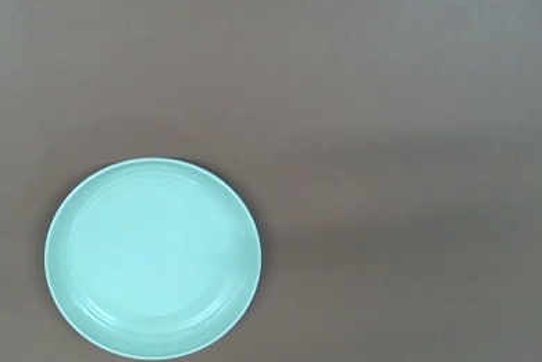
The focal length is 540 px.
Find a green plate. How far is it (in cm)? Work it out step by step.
Position in the image: (153, 256)
Edges: (45, 258), (261, 258)
Size in the image = 261 - 45 = 216 px
Real size ≈ 19.9 cm
Depth = focal length * real size / size in the image = 540 * 19.9 / 216 = 49.8 cm
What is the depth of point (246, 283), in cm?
51.0
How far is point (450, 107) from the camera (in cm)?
49.4
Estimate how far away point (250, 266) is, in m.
0.507
